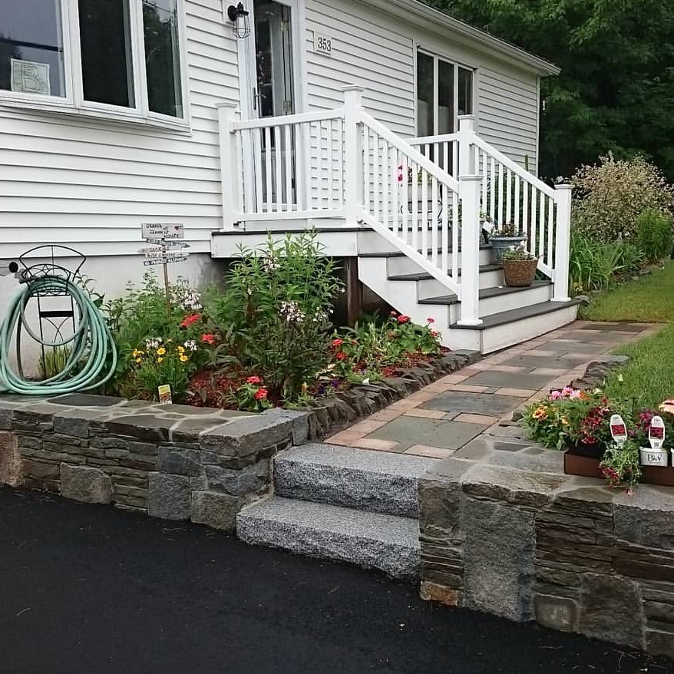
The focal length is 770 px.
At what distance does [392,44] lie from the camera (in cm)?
861

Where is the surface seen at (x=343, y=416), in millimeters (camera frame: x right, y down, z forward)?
(32, 389, 3788)

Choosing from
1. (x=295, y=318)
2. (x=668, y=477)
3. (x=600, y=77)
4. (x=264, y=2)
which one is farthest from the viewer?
(x=600, y=77)

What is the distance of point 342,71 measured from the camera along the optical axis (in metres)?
7.77

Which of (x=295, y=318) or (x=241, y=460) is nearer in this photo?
(x=241, y=460)

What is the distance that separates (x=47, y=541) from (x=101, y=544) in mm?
221

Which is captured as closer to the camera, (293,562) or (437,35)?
(293,562)

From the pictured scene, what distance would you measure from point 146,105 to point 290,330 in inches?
99.1

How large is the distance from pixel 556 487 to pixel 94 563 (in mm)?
1709

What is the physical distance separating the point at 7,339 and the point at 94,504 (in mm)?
1277

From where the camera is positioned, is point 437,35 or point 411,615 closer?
point 411,615

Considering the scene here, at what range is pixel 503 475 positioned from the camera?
2486 millimetres

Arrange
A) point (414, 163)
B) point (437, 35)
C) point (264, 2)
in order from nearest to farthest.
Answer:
point (414, 163), point (264, 2), point (437, 35)

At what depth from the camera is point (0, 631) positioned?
241cm

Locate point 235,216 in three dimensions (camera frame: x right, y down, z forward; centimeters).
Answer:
(-83, -99, 633)

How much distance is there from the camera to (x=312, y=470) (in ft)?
10.4

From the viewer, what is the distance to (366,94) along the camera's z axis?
8.30 meters

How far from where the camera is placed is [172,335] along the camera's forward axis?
4.31 meters

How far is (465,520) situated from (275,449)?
42.3 inches

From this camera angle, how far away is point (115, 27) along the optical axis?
528cm

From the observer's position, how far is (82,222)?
17.1 ft

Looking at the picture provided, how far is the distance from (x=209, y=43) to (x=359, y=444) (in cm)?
408

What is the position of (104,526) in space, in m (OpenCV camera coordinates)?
(-0.98, 0.79, 3.26)
